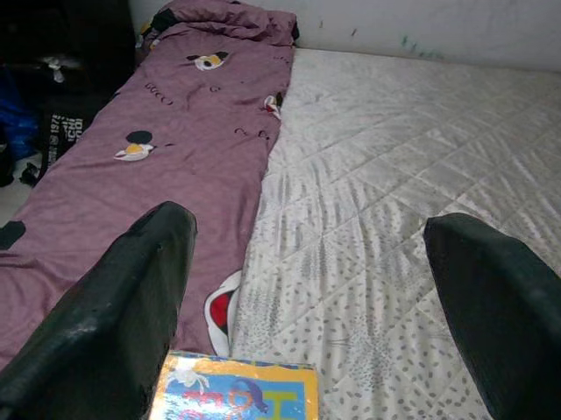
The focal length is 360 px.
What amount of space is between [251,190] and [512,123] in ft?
2.63

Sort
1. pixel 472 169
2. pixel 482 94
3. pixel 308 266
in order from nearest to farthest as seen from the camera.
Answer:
pixel 308 266 < pixel 472 169 < pixel 482 94

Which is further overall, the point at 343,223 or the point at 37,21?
the point at 37,21

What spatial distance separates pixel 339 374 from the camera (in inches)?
18.41

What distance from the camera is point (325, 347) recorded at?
0.49 m

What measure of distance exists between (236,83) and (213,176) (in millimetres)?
405

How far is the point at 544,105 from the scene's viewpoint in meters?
1.11

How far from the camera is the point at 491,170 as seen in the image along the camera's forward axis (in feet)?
2.71

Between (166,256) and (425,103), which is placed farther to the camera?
(425,103)

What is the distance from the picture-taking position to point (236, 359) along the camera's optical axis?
44.8 cm

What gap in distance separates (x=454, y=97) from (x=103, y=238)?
3.445 ft

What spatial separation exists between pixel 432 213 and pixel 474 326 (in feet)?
2.21

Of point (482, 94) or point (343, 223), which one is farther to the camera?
point (482, 94)

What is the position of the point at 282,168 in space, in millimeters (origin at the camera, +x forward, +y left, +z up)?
(776, -6, 83)

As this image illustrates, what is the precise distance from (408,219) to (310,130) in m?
0.35

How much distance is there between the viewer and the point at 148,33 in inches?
49.16

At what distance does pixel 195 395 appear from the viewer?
1.358 ft

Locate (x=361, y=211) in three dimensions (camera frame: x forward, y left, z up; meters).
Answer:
(0.695, -0.159, -0.009)

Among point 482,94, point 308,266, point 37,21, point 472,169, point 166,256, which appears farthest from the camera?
point 482,94

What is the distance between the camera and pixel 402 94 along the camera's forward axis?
1.09 m

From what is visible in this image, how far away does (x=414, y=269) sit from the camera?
59.9 centimetres

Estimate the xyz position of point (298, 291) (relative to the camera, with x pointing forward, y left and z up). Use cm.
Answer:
(55.3, -2.9, -13.1)

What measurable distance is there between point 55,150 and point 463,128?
121.7cm
